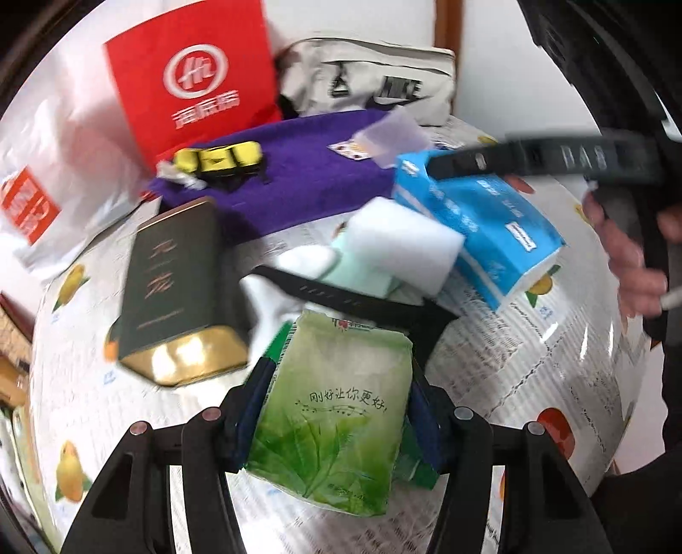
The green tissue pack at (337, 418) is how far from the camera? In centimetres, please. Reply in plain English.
The green tissue pack at (337, 418) has a depth from the camera of 8.0 centimetres.
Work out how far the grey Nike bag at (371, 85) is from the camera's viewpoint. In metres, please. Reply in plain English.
From the viewpoint of this photo, the grey Nike bag at (371, 85) is 0.314 metres away.
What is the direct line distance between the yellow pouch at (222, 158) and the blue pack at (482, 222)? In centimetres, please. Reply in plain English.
Going straight from the yellow pouch at (222, 158) to the blue pack at (482, 222) covers 29.8 centimetres.
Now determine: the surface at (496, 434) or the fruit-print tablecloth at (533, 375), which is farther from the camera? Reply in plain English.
Depth comparison of the surface at (496, 434) and the fruit-print tablecloth at (533, 375): the farther is the fruit-print tablecloth at (533, 375).
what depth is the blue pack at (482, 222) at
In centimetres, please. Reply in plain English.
The estimated depth of the blue pack at (482, 222) from the camera is 16.4 centimetres.
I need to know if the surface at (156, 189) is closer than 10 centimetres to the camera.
No.
